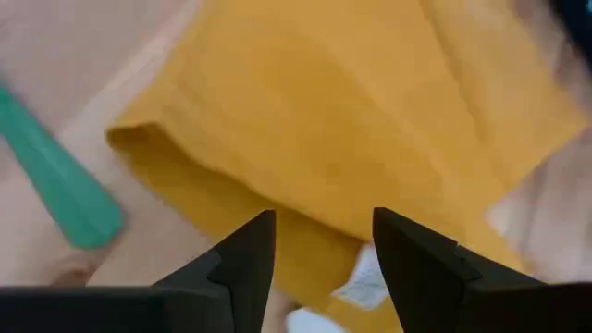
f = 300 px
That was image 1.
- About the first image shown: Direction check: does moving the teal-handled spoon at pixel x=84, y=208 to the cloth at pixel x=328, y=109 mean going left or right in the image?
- Right
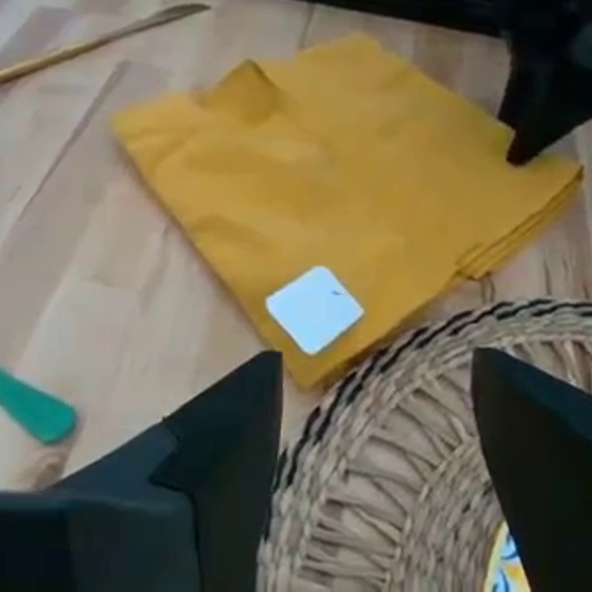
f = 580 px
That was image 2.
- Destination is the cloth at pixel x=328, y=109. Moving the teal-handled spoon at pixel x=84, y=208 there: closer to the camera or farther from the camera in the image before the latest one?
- Farther
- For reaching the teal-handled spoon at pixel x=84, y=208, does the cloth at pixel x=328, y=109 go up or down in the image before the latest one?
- Down
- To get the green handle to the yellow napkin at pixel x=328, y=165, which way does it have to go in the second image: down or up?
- Up
